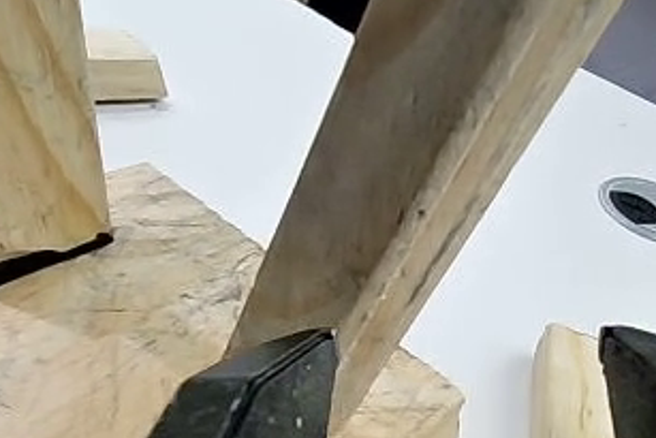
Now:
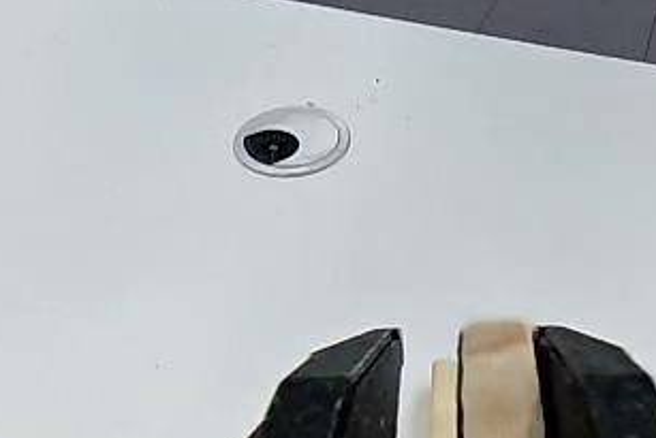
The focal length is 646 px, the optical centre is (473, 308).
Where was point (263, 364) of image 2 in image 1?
hidden
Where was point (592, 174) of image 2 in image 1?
out of view
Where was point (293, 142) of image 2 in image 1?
out of view
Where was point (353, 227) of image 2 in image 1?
out of view
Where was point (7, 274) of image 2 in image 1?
hidden
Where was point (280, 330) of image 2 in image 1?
out of view
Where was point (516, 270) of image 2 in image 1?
out of view
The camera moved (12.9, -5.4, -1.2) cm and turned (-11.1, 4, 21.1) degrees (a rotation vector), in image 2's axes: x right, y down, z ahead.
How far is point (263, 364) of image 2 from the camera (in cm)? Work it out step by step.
In image 1: hidden, so can't triangulate
Estimated depth ≈ 24.9 cm
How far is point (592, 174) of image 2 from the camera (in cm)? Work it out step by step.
In image 1: out of view, so can't triangulate
Estimated depth ≈ 33.0 cm
